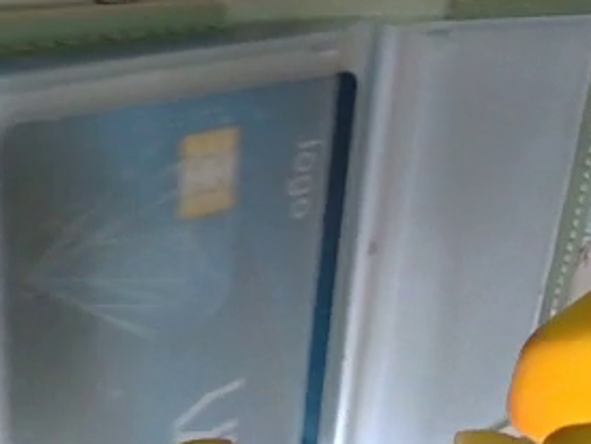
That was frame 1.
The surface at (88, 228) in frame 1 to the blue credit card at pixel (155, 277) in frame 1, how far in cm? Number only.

1.2

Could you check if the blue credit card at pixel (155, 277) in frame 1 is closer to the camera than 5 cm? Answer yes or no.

No

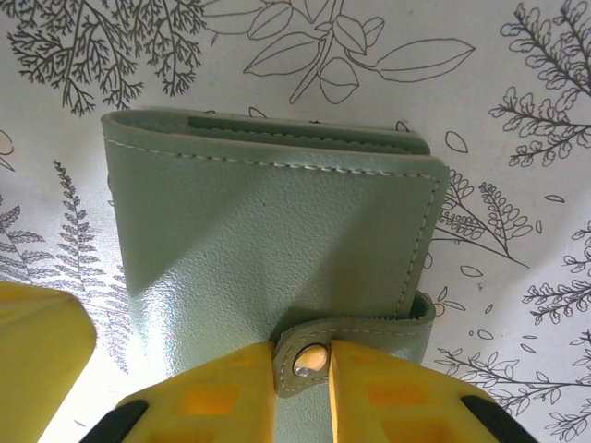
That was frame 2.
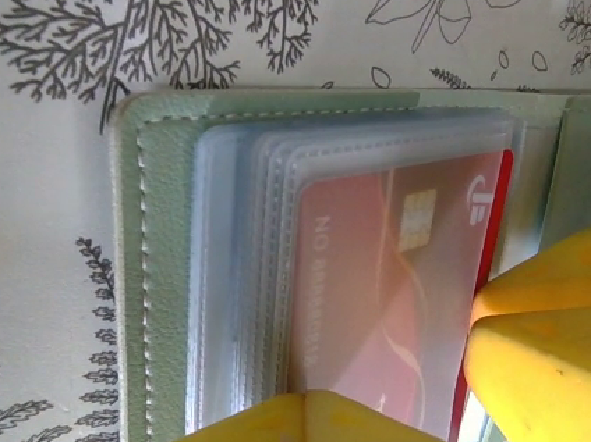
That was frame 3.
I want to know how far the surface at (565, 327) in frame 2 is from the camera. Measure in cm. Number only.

10.4

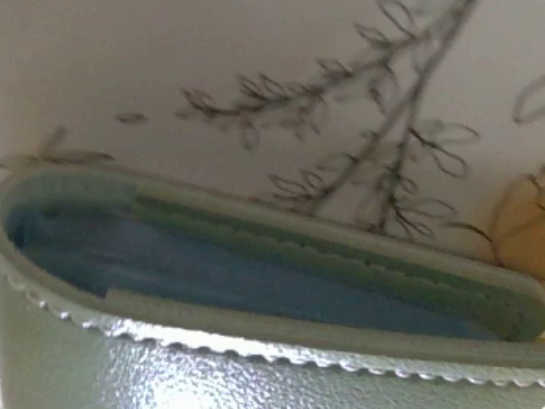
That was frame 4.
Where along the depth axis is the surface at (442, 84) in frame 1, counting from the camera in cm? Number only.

13.3

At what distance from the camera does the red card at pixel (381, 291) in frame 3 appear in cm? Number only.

9.7

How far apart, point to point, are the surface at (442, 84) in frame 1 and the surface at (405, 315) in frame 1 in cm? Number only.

4.4

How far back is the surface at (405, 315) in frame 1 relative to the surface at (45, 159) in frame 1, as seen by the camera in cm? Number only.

6.6

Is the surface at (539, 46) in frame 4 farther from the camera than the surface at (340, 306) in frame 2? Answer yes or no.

No

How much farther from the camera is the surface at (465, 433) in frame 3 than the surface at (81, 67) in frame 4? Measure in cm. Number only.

6.8

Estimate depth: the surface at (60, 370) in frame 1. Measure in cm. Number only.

9.9

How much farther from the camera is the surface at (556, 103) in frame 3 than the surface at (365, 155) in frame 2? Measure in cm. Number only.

5.0

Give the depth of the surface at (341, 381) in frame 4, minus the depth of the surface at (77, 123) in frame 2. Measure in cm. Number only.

-2.1

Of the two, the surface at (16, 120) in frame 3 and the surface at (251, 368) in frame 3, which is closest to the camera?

surface at (16, 120) in frame 3

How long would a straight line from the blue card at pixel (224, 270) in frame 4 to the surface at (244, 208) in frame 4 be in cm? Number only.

0.9

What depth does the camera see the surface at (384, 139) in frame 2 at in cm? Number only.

8.5

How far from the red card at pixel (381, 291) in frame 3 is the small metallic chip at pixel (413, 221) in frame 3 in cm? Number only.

1.4

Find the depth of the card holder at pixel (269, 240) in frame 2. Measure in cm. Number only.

8.0

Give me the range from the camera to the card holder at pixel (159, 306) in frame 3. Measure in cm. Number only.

8.7

